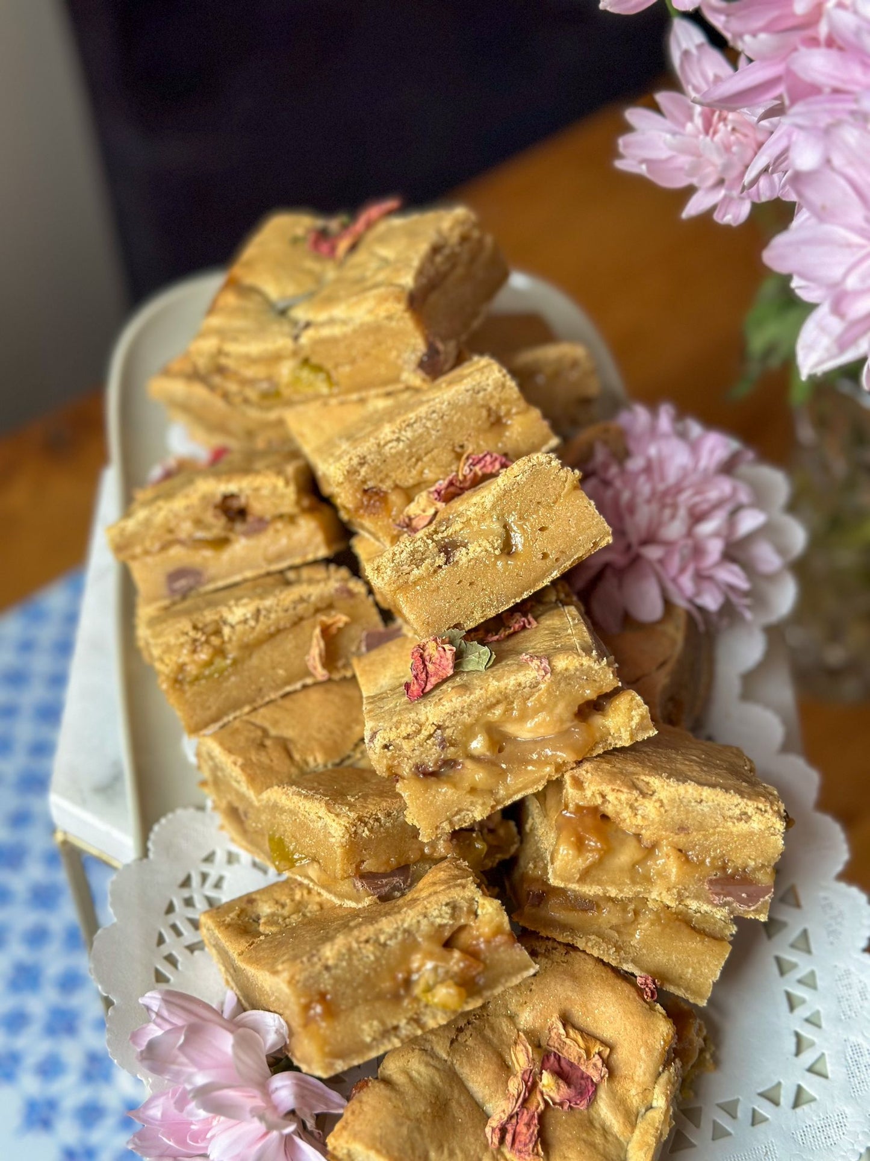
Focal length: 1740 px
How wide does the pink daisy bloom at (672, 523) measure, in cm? about 5.5 centimetres
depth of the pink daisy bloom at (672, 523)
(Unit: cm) about 44.5 centimetres
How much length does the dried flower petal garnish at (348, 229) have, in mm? about 29 millimetres
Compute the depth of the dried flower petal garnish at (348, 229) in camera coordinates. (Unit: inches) about 19.5 inches
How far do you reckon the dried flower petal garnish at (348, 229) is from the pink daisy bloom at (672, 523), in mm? about 131 millimetres
